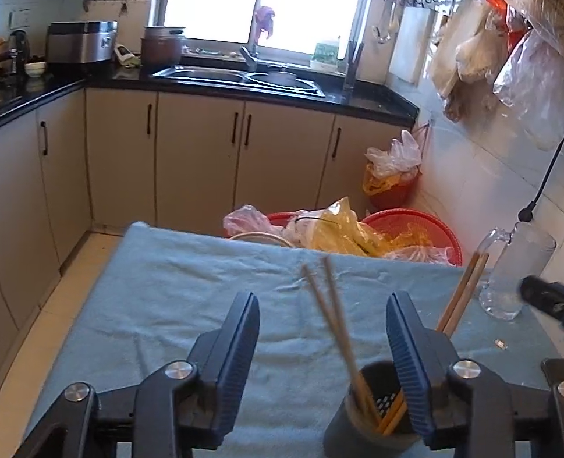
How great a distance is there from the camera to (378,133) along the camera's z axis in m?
1.416

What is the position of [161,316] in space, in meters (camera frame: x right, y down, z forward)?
(-0.152, 0.110, 0.423)

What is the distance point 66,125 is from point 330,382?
1370mm

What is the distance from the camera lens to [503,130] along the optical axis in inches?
31.20

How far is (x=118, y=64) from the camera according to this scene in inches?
62.38

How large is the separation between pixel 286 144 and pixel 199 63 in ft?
2.484

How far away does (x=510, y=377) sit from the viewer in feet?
1.293

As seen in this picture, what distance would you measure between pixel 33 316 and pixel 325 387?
1.287 m

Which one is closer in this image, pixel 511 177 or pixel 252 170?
pixel 511 177

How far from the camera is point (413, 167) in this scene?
4.181ft

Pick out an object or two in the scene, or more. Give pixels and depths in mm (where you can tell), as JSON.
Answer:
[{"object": "dark grey utensil holder", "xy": [362, 432], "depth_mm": 241}, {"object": "clear glass mug", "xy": [516, 272]}, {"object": "table", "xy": [187, 298], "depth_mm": 458}]

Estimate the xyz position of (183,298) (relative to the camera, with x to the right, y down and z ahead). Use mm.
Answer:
(-132, 92, 457)

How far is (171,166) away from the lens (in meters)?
1.495

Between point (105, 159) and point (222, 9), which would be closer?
point (105, 159)

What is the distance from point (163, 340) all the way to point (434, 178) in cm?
109.2

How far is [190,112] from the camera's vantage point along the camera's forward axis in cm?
136.8

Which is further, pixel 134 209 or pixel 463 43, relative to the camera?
pixel 134 209

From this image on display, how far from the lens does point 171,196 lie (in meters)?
1.575
